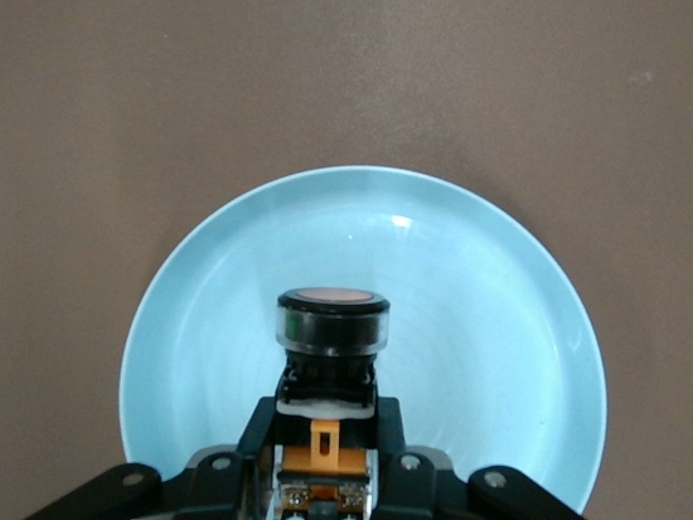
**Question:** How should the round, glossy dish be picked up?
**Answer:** It should be grasped gently but securely by its rim, as its smooth surface may be slippery.

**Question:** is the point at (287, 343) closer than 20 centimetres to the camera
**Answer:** Yep.

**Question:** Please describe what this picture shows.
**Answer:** The picture shows a light blue plate on a plain brown surface, with a mainly black gripper mechanism bearing an orange part and a round, clear-sided tip in front of it.

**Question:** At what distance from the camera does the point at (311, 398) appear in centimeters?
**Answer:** 13.7

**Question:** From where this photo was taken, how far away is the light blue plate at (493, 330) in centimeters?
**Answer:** 19.5

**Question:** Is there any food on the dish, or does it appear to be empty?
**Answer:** The visible part of the dish appears to be empty.

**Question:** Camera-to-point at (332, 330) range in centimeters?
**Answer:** 13.7

